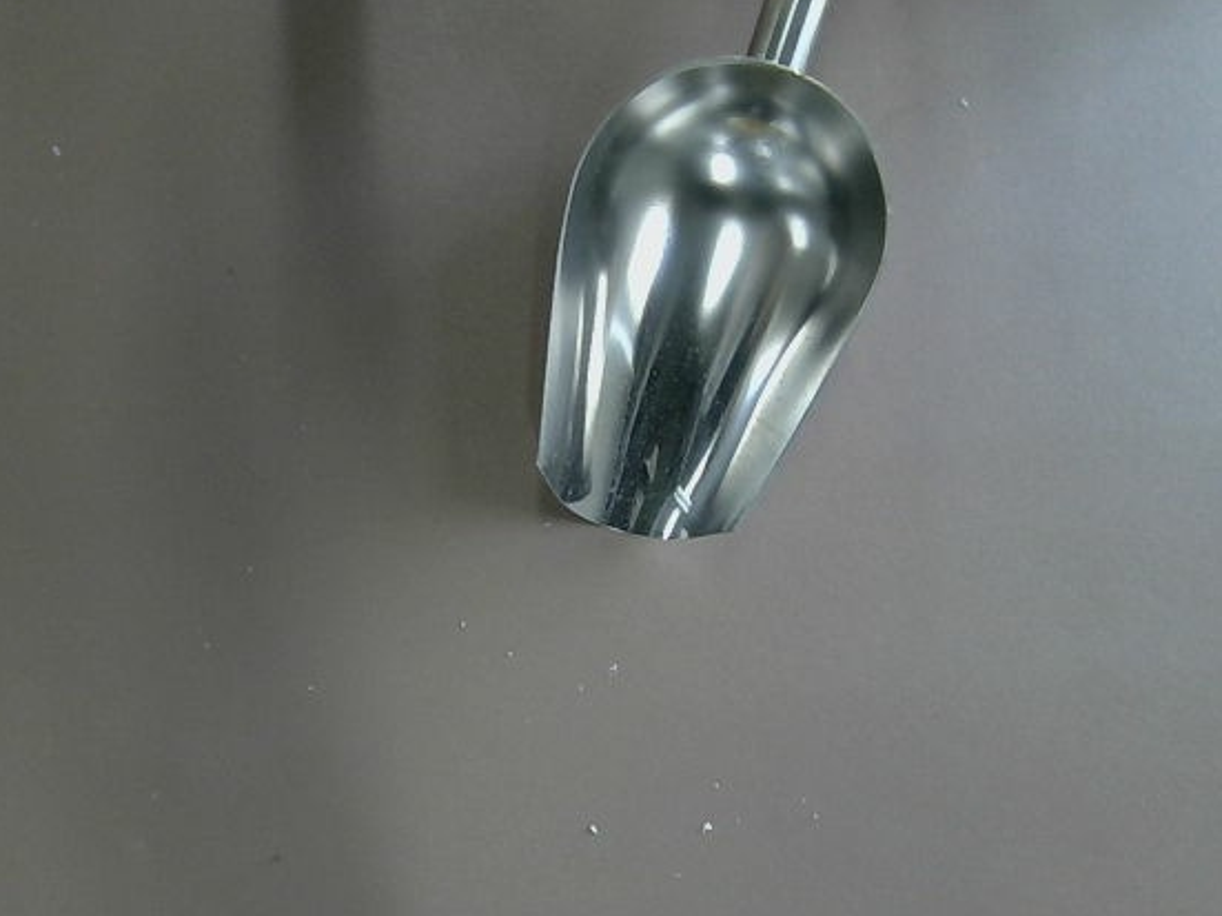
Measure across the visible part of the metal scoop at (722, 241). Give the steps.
True size ~ 15.8 cm
Endpoints: (673, 537), (759, 21)
Size in pixels = sqrt((759 - 673)**2 + (537 - 21)**2) = 523 px
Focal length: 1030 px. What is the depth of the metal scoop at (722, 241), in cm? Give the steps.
Depth = focal length * true size / size in pixels = 1030 * 15.8 / 523 = 31.1 cm
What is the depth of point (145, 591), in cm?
33.4
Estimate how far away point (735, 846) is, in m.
0.355
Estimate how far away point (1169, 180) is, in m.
0.360
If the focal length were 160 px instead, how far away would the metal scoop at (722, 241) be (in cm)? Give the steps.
Depth = focal length * true size / size in pixels = 160 * 15.8 / 523 = 4.8 cm
